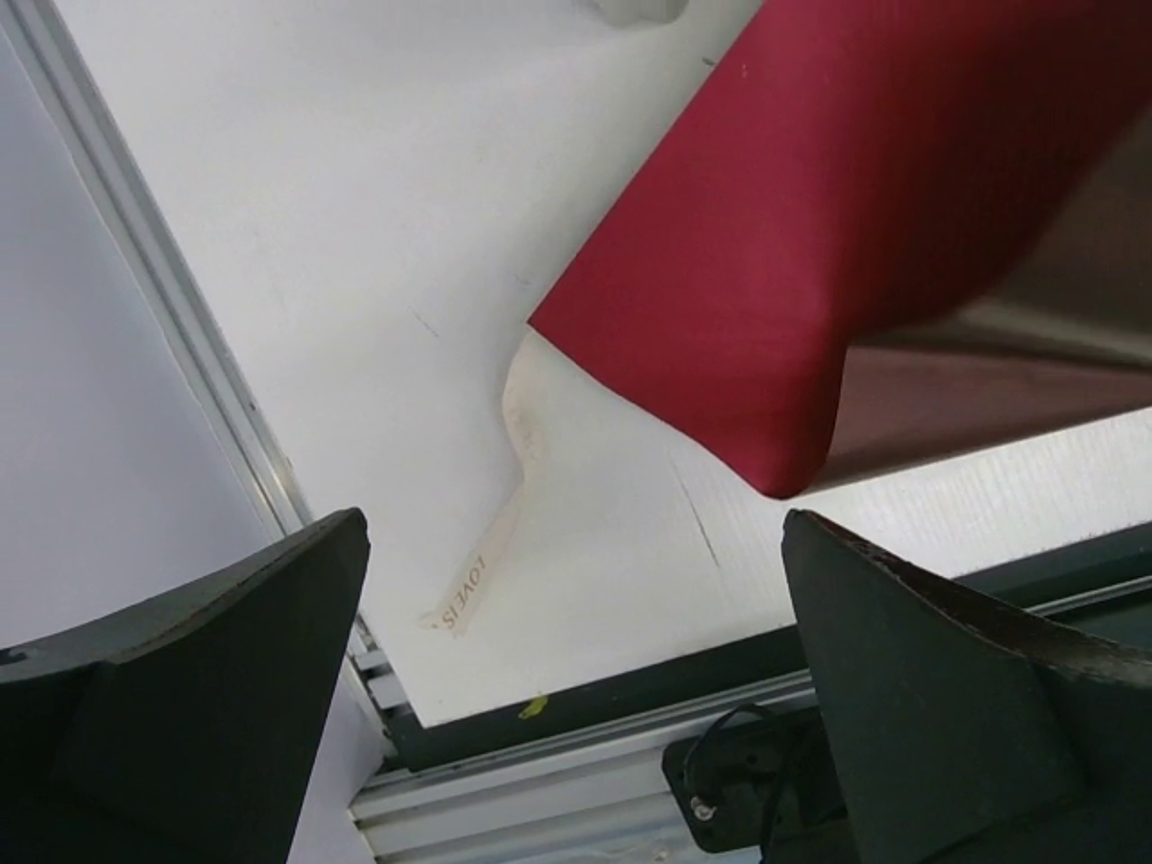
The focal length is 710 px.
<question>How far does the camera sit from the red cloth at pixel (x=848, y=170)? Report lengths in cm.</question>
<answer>30.2 cm</answer>
